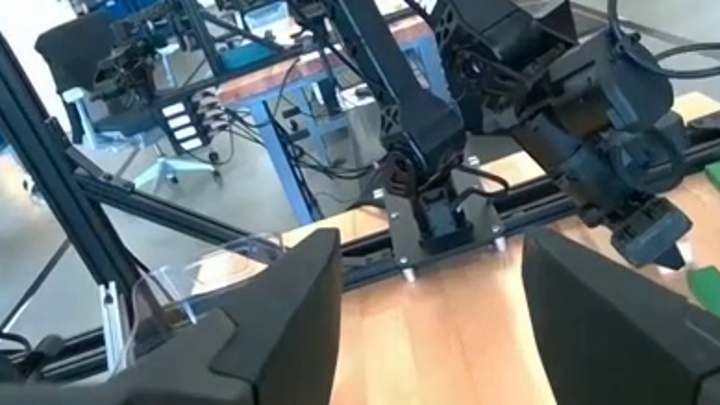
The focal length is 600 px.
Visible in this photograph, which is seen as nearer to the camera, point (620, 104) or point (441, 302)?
point (620, 104)

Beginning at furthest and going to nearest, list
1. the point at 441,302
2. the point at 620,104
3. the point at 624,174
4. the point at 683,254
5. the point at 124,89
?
the point at 124,89 > the point at 441,302 > the point at 683,254 > the point at 624,174 > the point at 620,104

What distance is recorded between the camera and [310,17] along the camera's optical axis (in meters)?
0.620

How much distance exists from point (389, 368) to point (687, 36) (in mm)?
3208

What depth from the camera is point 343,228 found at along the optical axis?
807 millimetres

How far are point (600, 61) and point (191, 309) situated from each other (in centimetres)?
52.7

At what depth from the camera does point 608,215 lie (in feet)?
1.581

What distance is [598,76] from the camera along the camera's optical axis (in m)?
0.406

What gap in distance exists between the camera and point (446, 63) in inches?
20.37

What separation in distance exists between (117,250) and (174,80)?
164.4 cm

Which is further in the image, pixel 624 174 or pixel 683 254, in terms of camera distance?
pixel 683 254

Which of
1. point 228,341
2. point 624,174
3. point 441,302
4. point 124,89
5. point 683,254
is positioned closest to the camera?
point 228,341

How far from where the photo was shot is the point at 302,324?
7.8 centimetres

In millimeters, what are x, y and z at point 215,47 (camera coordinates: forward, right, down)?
(1998, -486, -528)

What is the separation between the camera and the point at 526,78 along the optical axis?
1.494 ft

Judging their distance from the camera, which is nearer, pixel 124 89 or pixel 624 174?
pixel 624 174

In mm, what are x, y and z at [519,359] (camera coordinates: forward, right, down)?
(514, 136, 132)

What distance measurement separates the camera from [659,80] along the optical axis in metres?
0.418

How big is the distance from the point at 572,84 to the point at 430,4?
0.145 m

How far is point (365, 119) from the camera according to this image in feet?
8.912

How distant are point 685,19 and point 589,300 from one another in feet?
12.549

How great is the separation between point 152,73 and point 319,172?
720 millimetres

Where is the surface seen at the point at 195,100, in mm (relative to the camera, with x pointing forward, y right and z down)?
(1962, -539, -338)
